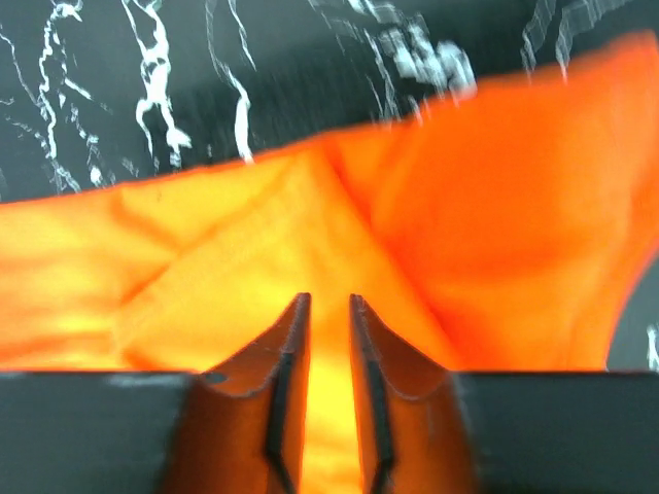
How far from the camera would you say the spot at (526,250) is?
15.5cm
Quick one: depth of the spot at (50,253)?
23.1cm
What's the camera's distance to the spot at (570,368)?
17.2cm
the depth at the spot at (322,432)?
20.3cm
Distance from camera: which is greater, the spot at (617,122) or the spot at (282,241)?
The spot at (282,241)
